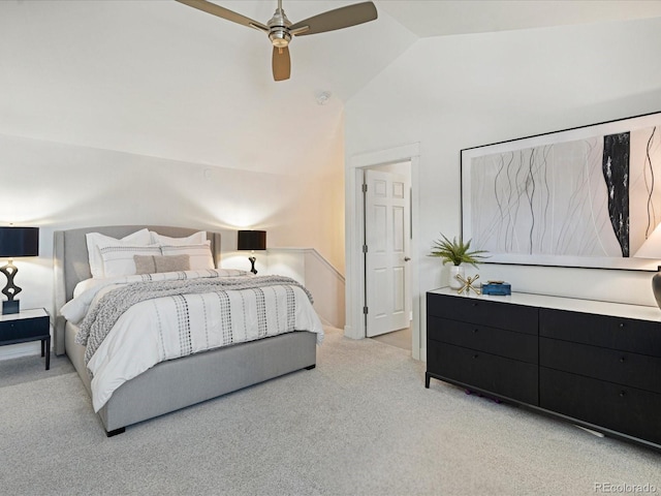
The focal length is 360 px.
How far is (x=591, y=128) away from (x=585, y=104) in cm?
19

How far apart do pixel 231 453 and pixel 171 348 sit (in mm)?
794

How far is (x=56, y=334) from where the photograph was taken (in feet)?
11.9

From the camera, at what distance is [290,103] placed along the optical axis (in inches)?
167

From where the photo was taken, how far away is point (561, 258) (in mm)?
2580

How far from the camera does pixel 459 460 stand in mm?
1944

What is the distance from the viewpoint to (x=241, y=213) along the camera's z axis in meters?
5.20

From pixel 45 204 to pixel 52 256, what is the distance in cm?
54

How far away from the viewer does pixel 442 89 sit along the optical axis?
330 centimetres

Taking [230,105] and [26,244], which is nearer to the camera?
[26,244]

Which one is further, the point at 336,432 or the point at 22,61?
the point at 22,61

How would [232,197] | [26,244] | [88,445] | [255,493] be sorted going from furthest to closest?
[232,197], [26,244], [88,445], [255,493]

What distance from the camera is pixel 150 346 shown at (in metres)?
2.30

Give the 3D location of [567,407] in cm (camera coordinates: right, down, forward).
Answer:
(141, 95, 217)

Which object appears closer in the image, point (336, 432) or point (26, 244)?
point (336, 432)

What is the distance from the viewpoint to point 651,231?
219 centimetres

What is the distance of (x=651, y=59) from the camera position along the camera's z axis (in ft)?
7.28

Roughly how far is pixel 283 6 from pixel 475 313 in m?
2.81

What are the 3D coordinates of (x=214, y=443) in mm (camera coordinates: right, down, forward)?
(-674, 1135, 2113)

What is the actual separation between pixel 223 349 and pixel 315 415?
831mm

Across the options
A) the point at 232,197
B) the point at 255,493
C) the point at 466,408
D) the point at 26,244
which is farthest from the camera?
the point at 232,197

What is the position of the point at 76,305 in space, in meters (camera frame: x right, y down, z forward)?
(-2.17, 0.49, 3.12)

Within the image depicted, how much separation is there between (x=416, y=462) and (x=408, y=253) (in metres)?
3.22
